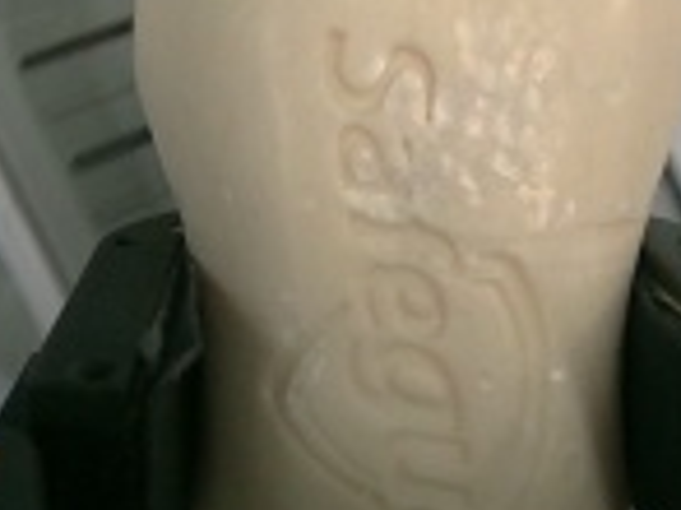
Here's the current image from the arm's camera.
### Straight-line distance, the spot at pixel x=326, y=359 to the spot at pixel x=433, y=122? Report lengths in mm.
19

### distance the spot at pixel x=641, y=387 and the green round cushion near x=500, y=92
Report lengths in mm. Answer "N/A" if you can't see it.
N/A

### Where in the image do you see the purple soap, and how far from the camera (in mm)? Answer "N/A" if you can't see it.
N/A

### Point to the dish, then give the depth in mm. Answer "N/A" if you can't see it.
N/A

